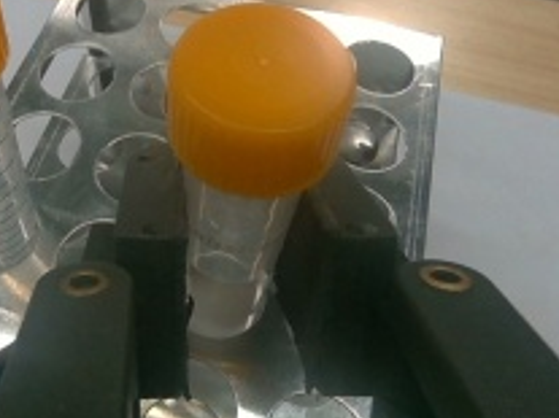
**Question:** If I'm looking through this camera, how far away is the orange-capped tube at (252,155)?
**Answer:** 61 millimetres

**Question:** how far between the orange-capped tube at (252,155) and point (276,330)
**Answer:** 49 millimetres

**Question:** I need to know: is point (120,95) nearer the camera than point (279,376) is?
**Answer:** no

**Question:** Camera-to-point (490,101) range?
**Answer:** 259 millimetres

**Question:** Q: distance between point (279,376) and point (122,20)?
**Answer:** 105 millimetres

